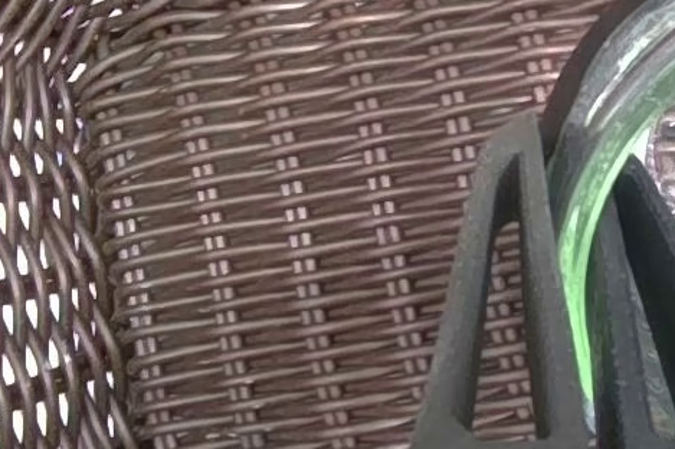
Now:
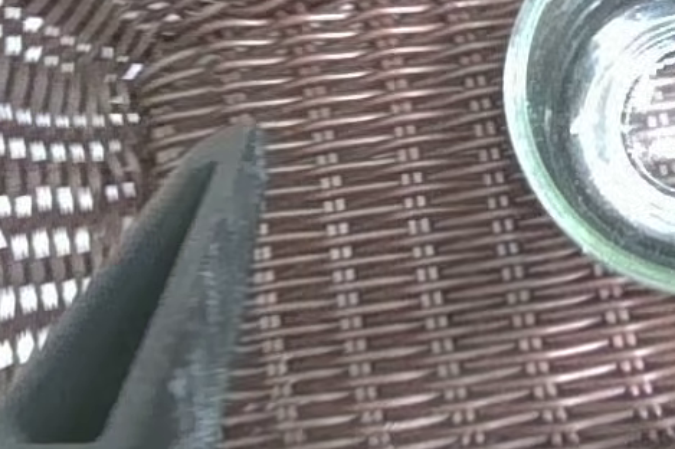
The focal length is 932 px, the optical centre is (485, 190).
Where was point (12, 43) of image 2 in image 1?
out of view
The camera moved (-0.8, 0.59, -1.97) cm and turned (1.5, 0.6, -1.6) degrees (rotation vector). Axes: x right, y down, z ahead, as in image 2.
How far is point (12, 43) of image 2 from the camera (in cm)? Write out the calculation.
In image 1: out of view, so can't triangulate
Estimated depth ~ 20.4 cm
